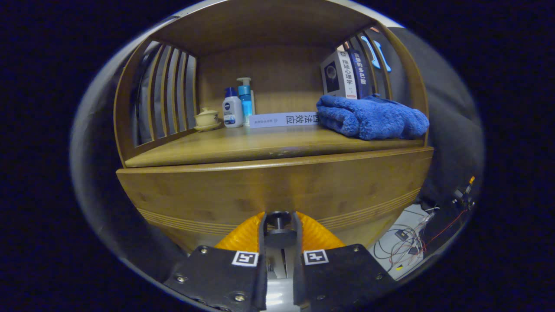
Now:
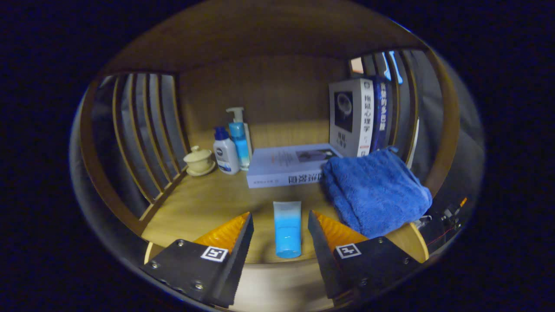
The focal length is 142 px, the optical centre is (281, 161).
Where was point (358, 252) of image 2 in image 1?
on the gripper
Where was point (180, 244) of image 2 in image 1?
on the gripper
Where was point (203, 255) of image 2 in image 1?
on the gripper
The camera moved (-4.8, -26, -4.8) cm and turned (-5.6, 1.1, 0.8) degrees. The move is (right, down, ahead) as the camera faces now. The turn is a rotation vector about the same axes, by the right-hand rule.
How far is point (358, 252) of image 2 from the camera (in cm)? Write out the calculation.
In image 1: it moves with the camera, so can't triangulate
Depth ≈ 5.6 cm
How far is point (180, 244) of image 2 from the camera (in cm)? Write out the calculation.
In image 1: it moves with the camera, so can't triangulate
Depth ≈ 5.7 cm
